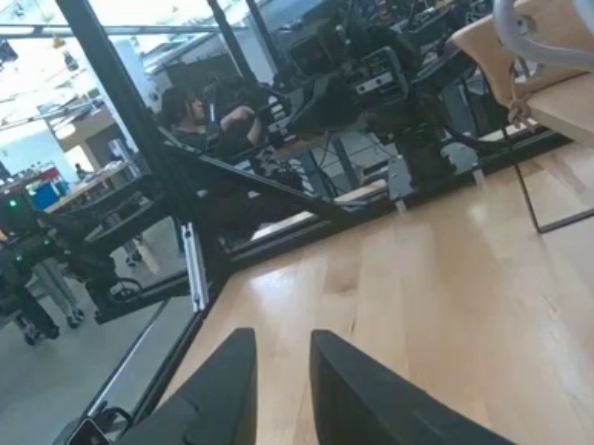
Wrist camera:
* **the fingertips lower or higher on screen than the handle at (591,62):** Lower.
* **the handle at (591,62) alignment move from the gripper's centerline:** Right 16.5 centimeters / up 7.0 centimeters.
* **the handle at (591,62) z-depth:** 24.8 centimeters.
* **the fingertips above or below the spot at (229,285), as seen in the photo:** Below.
